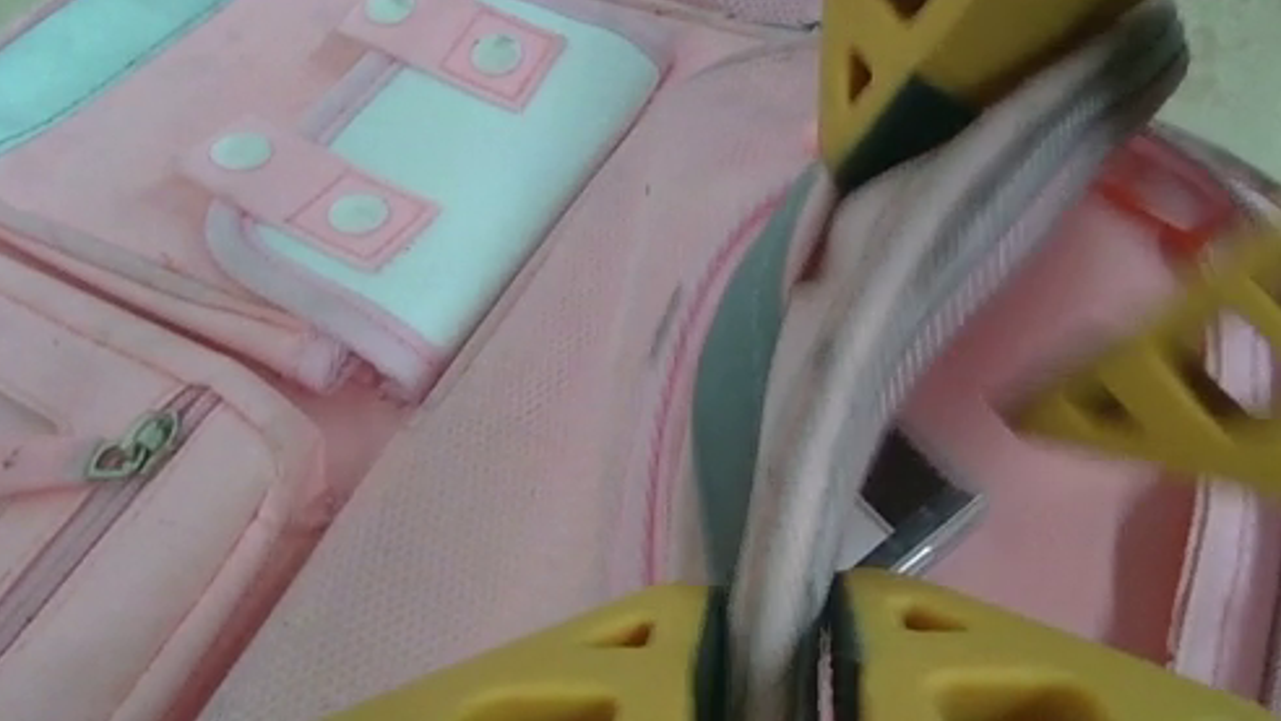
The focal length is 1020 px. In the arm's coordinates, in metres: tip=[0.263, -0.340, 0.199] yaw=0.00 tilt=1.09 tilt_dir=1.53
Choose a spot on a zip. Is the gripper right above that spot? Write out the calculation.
Zip: at (121, 467)
Spot straight below the gripper: (782, 630)
Error right in the picture ≈ -0.118 m
Error up in the picture ≈ 0.052 m
Picture right, in the arm's axes = (cos(yaw), sin(yaw)) = (cos(0.00), sin(0.00)) = (1.000, 0.000)
Picture up, in the arm's axes = (-sin(yaw), cos(yaw)) = (0.000, 1.000)
Move = error right × picture right + error up × picture up = -0.118 × (1.000, 0.000) + 0.052 × (0.000, 1.000) = (-0.118, 0.052) m
Target = tip + move = (0.263, -0.340) + (-0.118, 0.052) = (0.145, -0.288) m
Distance to move = √((-0.118)² + 0.052²) = 0.129 m
Lined up (within 0.02 m)? 0.129 ≥ 0.02, so no
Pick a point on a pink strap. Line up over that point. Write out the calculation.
Pink strap: at (277, 175)
Spot straight below the gripper: (782, 630)
Error right in the picture ≈ -0.106 m
Error up in the picture ≈ 0.120 m
Picture right, in the arm's axes = (cos(yaw), sin(yaw)) = (cos(0.00), sin(0.00)) = (1.000, 0.000)
Picture up, in the arm's axes = (-sin(yaw), cos(yaw)) = (0.000, 1.000)
Move = error right × picture right + error up × picture up = -0.106 × (1.000, 0.000) + 0.120 × (0.000, 1.000) = (-0.106, 0.120) m
Target = tip + move = (0.263, -0.340) + (-0.106, 0.120) = (0.157, -0.220) m
Distance to move = √((-0.106)² + 0.120²) = 0.160 m
Already lined up (within 0.02 m)? 0.160 ≥ 0.02, so no
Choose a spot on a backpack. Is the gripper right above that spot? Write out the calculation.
Backpack: at (402, 266)
Spot straight below the gripper: (782, 630)
Error right in the picture ≈ -0.074 m
Error up in the picture ≈ 0.098 m
Picture right, in the arm's axes = (cos(yaw), sin(yaw)) = (cos(0.00), sin(0.00)) = (1.000, 0.000)
Picture up, in the arm's axes = (-sin(yaw), cos(yaw)) = (0.000, 1.000)
Move = error right × picture right + error up × picture up = -0.074 × (1.000, 0.000) + 0.098 × (0.000, 1.000) = (-0.074, 0.098) m
Target = tip + move = (0.263, -0.340) + (-0.074, 0.098) = (0.189, -0.242) m
Distance to move = √((-0.074)² + 0.098²) = 0.123 m
Lined up (within 0.02 m)? 0.123 ≥ 0.02, so no
